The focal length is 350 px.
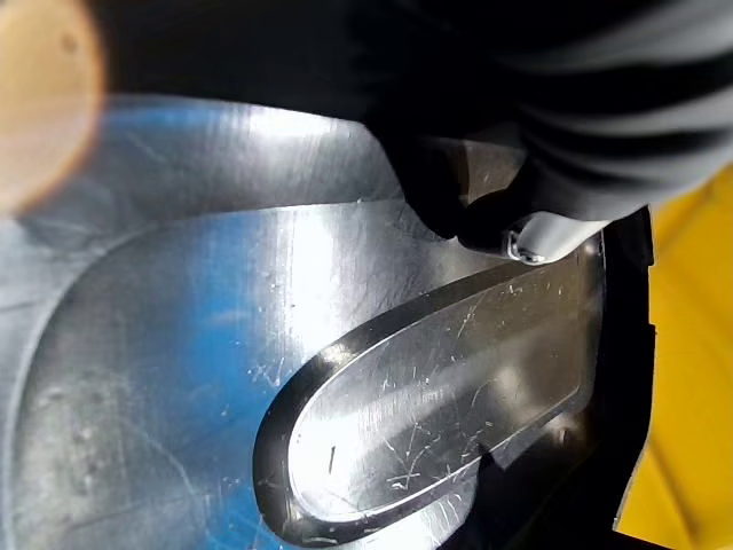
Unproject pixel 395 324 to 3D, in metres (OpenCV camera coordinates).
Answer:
(0.006, 0.012, 0.112)

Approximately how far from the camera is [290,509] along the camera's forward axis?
0.07m

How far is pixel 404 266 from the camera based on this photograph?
121 mm

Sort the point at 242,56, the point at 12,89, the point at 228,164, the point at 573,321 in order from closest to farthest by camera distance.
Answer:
the point at 12,89 < the point at 242,56 < the point at 228,164 < the point at 573,321

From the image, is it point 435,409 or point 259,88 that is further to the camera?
point 435,409

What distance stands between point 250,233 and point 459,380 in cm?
7.7

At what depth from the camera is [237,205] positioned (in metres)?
0.09

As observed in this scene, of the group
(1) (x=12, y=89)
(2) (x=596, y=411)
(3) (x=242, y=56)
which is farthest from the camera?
(2) (x=596, y=411)

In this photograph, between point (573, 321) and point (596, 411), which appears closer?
point (573, 321)

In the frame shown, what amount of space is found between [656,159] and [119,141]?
9.6 centimetres

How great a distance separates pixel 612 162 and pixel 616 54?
18 mm

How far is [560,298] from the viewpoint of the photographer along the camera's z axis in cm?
13.3

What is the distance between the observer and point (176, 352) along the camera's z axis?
6.0 centimetres

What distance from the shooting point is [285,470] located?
0.216ft

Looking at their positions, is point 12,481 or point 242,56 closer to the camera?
point 12,481

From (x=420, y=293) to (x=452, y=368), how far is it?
2.8 cm

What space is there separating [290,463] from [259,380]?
0.057 ft

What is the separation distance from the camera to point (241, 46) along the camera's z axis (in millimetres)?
57

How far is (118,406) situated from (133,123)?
55mm

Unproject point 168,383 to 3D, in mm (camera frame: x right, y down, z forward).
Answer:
(-36, 17, 60)

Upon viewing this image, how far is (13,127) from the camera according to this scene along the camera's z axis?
0.126 ft

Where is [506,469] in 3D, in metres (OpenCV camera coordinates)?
(0.072, 0.101, 0.192)

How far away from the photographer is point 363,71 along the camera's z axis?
6.5 cm
